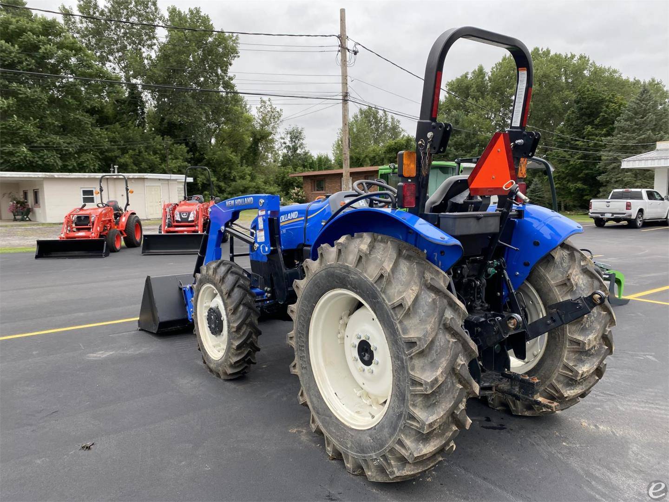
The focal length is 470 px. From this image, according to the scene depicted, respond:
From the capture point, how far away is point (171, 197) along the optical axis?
3253 centimetres

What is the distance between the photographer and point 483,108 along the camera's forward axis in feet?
125

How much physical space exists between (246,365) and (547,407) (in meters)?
2.41

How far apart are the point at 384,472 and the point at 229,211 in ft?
9.28

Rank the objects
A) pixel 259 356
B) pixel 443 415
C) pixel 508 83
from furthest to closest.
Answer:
pixel 508 83 → pixel 259 356 → pixel 443 415

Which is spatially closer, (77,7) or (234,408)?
(234,408)

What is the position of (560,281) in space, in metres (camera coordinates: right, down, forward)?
(1.48, 0.20, 3.07)

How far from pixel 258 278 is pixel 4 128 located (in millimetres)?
35033

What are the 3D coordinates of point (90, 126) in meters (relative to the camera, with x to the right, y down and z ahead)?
(-18.31, -9.32, 35.22)

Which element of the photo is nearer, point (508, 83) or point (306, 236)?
point (306, 236)

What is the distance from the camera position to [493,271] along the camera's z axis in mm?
3143

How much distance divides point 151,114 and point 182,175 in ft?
27.5

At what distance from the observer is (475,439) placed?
318cm

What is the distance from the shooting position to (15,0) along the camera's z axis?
3697cm

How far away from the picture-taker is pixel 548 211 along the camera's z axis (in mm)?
3268

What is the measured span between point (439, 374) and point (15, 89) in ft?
126

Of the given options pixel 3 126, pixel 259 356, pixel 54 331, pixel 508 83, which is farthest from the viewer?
pixel 508 83

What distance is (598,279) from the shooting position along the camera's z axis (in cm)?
312

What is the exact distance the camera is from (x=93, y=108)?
37750mm

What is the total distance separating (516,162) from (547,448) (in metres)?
1.87

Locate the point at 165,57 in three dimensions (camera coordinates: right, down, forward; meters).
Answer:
(-14.59, -16.63, 40.47)

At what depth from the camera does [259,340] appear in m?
5.45

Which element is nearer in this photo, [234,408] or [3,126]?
[234,408]
